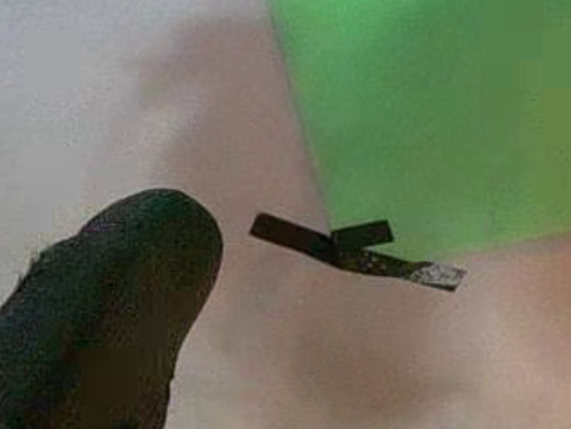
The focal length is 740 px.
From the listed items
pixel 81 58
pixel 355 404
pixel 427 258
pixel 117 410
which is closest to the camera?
pixel 117 410

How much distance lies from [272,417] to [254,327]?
82mm

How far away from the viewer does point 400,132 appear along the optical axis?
34.3cm

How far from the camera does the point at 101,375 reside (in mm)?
73

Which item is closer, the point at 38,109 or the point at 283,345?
the point at 38,109

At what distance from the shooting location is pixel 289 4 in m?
0.301

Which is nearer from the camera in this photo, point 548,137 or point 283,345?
point 548,137

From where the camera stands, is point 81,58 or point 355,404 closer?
point 81,58

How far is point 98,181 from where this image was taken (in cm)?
35.3

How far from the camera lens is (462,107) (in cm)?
33.5

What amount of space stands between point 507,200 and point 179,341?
0.308m

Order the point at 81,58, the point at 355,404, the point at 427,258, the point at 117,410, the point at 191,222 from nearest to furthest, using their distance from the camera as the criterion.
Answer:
the point at 117,410 → the point at 191,222 → the point at 81,58 → the point at 427,258 → the point at 355,404

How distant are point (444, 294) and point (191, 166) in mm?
162

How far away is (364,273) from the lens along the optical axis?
398 mm

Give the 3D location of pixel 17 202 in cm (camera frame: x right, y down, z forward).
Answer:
(-12.4, -0.6, 35.9)

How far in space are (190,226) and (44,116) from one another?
0.834ft

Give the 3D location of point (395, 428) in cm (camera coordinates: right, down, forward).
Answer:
(7.4, 14.1, 48.9)

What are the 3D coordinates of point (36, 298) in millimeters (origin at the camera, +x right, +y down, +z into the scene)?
(-24, 8, 76)

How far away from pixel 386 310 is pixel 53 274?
13.81 inches

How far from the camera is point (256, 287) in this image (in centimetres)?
40.0

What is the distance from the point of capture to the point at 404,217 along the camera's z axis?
0.375 m

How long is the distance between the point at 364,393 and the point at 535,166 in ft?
0.614

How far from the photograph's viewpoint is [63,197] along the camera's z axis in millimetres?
358
